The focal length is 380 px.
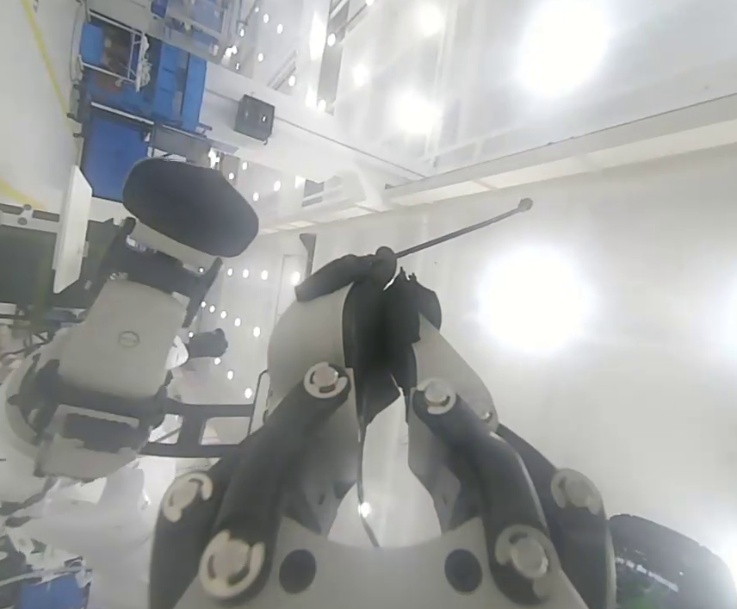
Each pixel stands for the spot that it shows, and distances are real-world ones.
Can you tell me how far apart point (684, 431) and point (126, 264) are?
3.51 m

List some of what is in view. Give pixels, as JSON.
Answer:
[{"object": "zip tie", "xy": [431, 241]}]

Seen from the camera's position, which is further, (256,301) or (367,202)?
(256,301)

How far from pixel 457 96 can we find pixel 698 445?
4.37 m

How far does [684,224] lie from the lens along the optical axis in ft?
9.04

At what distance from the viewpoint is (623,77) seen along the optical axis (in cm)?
309.0

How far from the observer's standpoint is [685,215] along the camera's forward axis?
9.058ft

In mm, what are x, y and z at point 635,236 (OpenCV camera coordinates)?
(2226, -564, 3038)

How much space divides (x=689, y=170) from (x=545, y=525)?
149.54 inches

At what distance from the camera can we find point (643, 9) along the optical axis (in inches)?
115.95

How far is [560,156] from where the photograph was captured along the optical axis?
3.42m

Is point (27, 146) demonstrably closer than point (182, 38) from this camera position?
Yes

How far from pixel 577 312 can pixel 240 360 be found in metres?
5.33

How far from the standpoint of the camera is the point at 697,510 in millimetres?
2515

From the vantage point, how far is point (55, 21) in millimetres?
3718

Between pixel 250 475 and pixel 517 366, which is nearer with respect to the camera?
pixel 250 475

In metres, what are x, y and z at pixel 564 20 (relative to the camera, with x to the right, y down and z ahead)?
(1.906, -2.746, 3.544)

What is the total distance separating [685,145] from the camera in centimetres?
274.3
